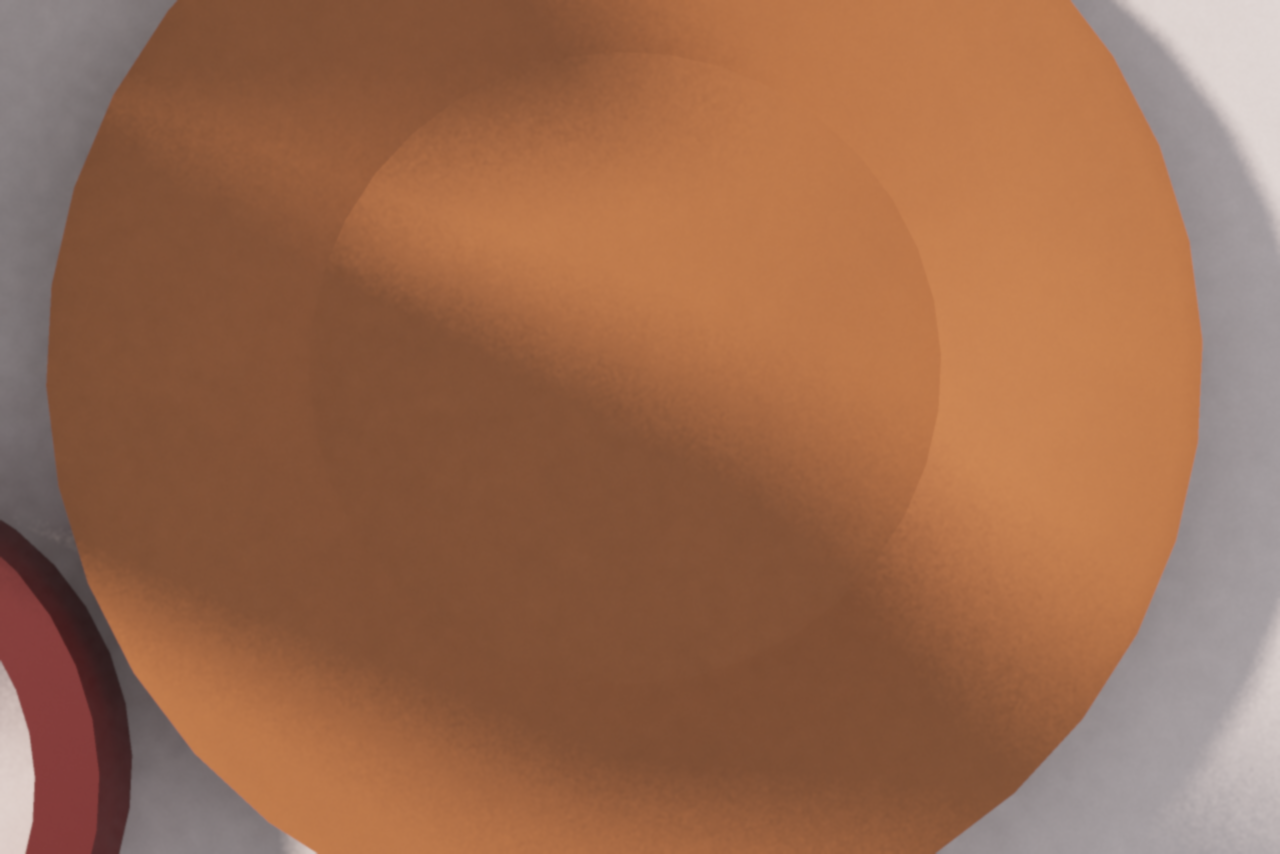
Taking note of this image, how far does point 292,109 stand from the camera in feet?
1.253

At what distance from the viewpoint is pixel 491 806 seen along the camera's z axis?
37.8 centimetres

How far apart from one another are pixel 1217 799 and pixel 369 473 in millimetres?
143

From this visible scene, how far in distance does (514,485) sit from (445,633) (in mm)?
26

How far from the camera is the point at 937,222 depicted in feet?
1.267

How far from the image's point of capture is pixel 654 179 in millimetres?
388

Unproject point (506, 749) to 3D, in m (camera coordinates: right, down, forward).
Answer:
(-0.021, 0.050, 0.381)

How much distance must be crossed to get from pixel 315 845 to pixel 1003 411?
4.91 inches

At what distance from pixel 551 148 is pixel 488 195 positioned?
12 millimetres

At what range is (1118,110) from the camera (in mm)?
375

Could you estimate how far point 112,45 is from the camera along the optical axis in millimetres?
393

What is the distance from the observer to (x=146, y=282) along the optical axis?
378mm

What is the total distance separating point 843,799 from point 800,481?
0.163ft

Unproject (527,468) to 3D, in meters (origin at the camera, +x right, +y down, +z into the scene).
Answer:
(-0.018, 0.007, 0.388)

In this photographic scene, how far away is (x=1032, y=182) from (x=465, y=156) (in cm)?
8.8

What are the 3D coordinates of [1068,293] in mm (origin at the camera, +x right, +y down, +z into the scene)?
(66, -21, 380)

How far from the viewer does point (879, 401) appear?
38.8 cm

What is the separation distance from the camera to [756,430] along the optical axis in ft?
1.272
